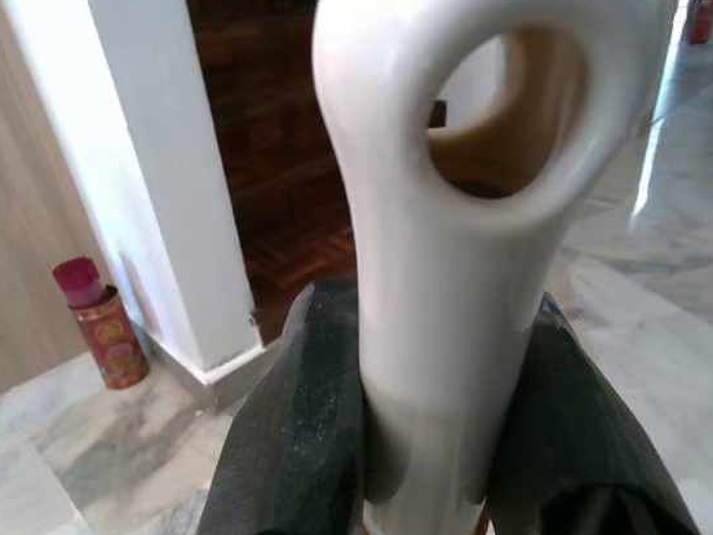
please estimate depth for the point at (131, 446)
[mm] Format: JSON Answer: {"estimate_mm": 1058}
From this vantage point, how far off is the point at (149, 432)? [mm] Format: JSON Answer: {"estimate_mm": 1084}
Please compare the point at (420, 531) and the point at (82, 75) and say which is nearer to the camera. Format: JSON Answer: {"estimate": "point at (420, 531)"}
